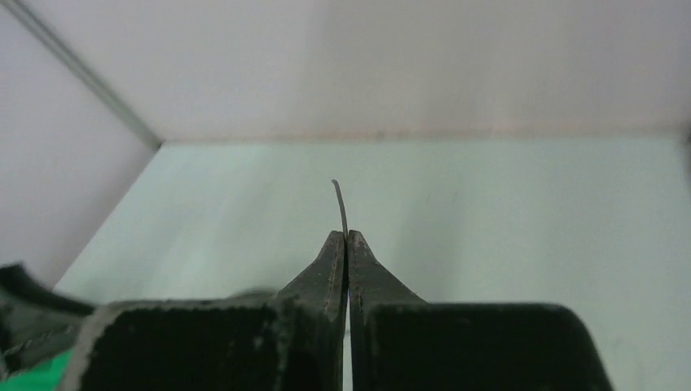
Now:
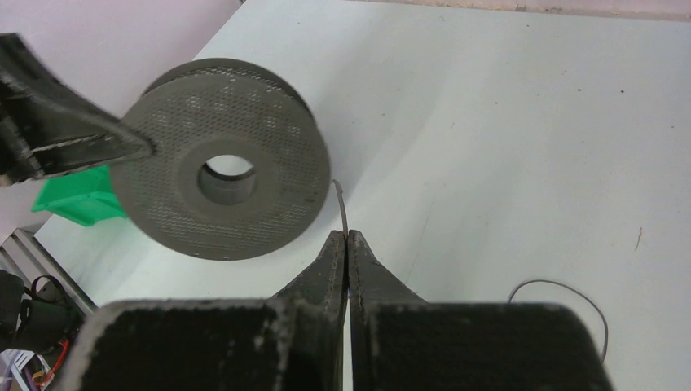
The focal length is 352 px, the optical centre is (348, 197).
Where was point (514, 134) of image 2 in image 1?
[388, 242]
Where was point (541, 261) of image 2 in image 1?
hidden
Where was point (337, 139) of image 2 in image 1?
[252, 270]
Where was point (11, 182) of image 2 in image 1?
out of view
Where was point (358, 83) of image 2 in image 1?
[263, 216]
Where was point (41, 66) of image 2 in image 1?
out of view
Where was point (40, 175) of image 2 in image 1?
out of view
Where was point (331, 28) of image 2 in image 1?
[236, 169]
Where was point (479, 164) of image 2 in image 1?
hidden
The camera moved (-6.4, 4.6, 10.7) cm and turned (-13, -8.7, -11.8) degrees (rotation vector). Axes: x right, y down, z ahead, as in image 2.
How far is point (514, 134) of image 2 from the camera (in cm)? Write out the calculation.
Same point in image 1: (388, 242)
Lens distortion: small
Corrected for the turn = (388, 242) rotated by (13, 8.7, 11.8) degrees = (441, 175)
Disparity in x = 441 - 514 = -73 px
Pixels from centre = 441 - 348 = 93 px
Depth = (focal length * move right - pixels from centre * move ahead) / disparity = (352 * (-6.4) - 93 * 10.7) / (-73) = (-2252.8 - 995.1) / (-73) = -3247.9 / (-73) = 44.5 cm
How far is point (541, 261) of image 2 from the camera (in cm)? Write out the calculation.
Same point in image 1: hidden, so can't triangulate
Depth by eye: about 35.7 cm
